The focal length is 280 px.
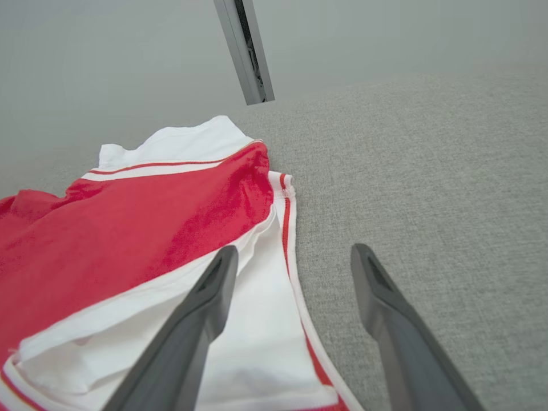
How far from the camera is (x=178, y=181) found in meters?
0.218

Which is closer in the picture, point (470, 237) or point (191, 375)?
point (191, 375)

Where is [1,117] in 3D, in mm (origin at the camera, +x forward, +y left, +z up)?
(651, 624, 201)

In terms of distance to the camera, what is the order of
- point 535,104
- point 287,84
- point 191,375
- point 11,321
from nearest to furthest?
point 191,375, point 11,321, point 535,104, point 287,84

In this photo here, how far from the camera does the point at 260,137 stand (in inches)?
10.44

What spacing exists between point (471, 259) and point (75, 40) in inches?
28.35

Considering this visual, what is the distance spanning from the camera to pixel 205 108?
629 mm

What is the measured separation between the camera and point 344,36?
0.526 meters

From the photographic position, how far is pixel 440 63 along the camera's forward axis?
54.2 centimetres

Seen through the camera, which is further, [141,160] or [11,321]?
[141,160]

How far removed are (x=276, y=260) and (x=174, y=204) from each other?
8.8 cm

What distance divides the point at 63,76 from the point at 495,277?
77.2cm

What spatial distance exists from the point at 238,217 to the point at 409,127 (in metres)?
0.158

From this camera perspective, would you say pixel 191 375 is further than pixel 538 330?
No

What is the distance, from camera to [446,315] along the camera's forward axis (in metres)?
0.117

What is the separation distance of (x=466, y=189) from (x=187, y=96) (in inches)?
23.10

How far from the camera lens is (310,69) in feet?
1.873

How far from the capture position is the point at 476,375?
0.331ft

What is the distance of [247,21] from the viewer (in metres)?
0.527

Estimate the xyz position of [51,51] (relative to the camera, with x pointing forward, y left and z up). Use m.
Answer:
(0.559, 0.439, 0.304)

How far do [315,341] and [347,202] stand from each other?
3.42 inches

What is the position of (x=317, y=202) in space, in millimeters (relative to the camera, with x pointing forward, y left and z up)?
(181, -28, 2)

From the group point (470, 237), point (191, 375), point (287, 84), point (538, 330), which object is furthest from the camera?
point (287, 84)
